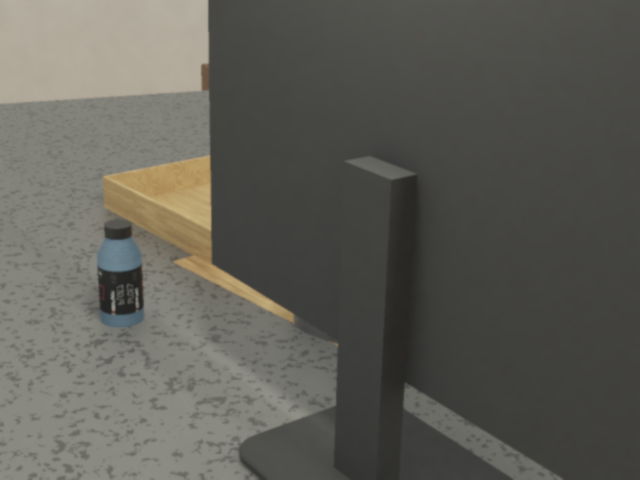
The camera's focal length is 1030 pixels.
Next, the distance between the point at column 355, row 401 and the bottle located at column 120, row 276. Approximately 38.8 cm.
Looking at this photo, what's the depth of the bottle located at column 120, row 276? It's 111.4 cm away.
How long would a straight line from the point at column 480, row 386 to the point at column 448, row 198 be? It comes to 13.8 cm.
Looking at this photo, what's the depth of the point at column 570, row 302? The point at column 570, row 302 sits about 65.6 cm away.
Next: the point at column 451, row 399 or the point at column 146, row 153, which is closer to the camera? The point at column 451, row 399 is the nearer one.
